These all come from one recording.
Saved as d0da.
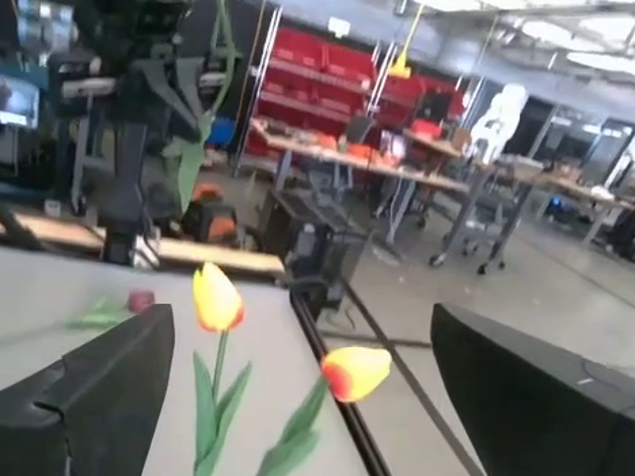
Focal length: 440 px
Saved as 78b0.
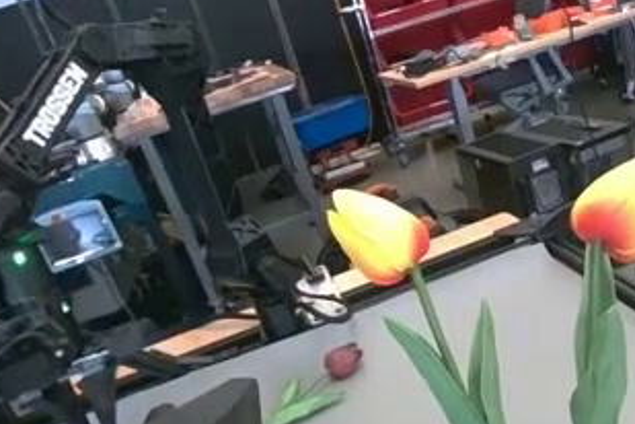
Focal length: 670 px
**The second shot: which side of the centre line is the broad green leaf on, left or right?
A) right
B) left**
A

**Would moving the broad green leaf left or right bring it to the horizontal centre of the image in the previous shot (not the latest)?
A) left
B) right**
B

